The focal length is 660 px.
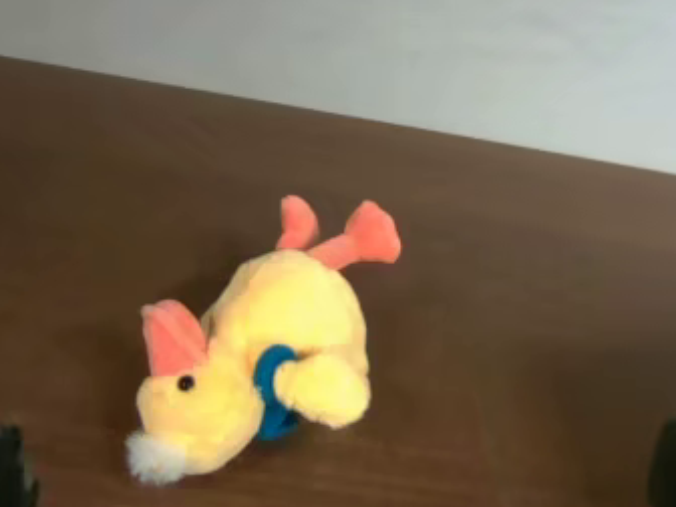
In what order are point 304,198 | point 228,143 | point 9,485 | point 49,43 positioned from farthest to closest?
point 49,43, point 228,143, point 304,198, point 9,485

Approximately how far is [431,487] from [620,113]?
17.09 inches

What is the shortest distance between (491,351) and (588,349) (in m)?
0.06

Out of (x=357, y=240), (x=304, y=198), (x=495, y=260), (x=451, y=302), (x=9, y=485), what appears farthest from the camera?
(x=304, y=198)

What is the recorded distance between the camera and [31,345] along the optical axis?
321mm

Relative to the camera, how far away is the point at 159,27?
58.3cm

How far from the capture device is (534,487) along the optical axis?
292 mm

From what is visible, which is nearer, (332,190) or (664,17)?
(332,190)

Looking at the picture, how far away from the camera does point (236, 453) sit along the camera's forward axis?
0.27 m

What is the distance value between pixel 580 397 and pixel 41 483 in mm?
258

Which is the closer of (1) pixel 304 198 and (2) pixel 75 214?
(2) pixel 75 214

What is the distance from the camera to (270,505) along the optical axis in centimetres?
26.8

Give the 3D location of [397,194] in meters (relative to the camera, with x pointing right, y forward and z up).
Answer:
(0.046, 0.499, 0.046)

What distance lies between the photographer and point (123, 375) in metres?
0.31

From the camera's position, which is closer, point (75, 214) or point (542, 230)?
point (75, 214)

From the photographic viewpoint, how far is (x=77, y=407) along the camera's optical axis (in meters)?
0.29

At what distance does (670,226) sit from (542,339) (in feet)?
0.71

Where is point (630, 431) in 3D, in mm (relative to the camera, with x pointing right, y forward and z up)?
(147, 328, -89)

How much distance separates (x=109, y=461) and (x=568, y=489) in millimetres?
199

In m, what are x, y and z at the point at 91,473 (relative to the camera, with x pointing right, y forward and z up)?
(-0.099, 0.268, -0.089)

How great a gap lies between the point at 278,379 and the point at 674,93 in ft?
1.58

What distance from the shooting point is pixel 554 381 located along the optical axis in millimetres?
351

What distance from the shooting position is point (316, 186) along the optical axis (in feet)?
1.61
